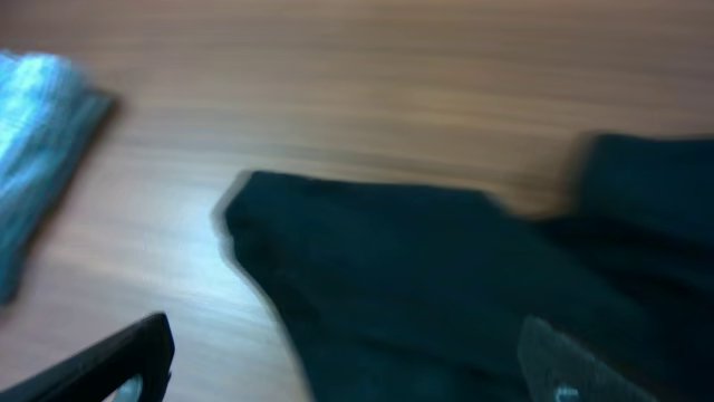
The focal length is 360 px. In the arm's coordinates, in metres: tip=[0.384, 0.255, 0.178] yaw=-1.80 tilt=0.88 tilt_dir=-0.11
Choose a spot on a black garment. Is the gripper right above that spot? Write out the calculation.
Black garment: pixel (403, 274)
Going straight down, the gripper lands at: (389, 356)
Error right in the picture ≈ 0.013 m
Error up in the picture ≈ 0.056 m
Picture right, in the arm's axes = (cos(yaw), sin(yaw)) = (cos(-1.80), sin(-1.80)) = (-0.227, -0.974)
Picture up, in the arm's axes = (-sin(yaw), cos(yaw)) = (0.974, -0.227)
Move = error right × picture right + error up × picture up = 0.013 × (-0.227, -0.974) + 0.056 × (0.974, -0.227) = (0.052, -0.025) m
Target = tip + move = (0.384, 0.255) + (0.052, -0.025) = (0.436, 0.230) m
Length of the move = √(0.052² + (-0.025)²) = 0.058 m
Lined up (within 0.02 m)? 0.058 ≥ 0.02, so no
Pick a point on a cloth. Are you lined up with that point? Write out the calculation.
Cloth: pixel (52, 109)
Going straight down, the gripper lands at: (389, 356)
Error right in the picture ≈ -0.331 m
Error up in the picture ≈ 0.228 m
Picture right, in the arm's axes = (cos(yaw), sin(yaw)) = (cos(-1.80), sin(-1.80)) = (-0.227, -0.974)
Picture up, in the arm's axes = (-sin(yaw), cos(yaw)) = (0.974, -0.227)
Move = error right × picture right + error up × picture up = -0.331 × (-0.227, -0.974) + 0.228 × (0.974, -0.227) = (0.297, 0.271) m
Target = tip + move = (0.384, 0.255) + (0.297, 0.271) = (0.681, 0.526) m
Length of the move = √(0.297² + 0.271²) = 0.402 m
Lined up (within 0.02 m)? 0.402 ≥ 0.02, so no
